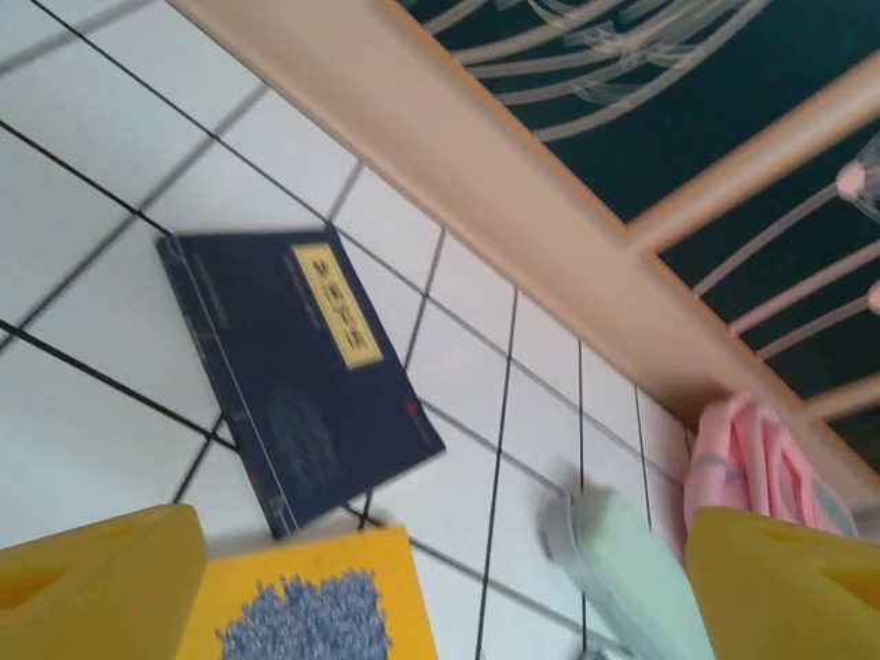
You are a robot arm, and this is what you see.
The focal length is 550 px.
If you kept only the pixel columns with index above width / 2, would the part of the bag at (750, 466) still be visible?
Yes.

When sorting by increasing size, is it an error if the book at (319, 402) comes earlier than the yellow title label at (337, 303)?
Yes.

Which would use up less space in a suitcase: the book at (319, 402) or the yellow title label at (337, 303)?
The yellow title label.

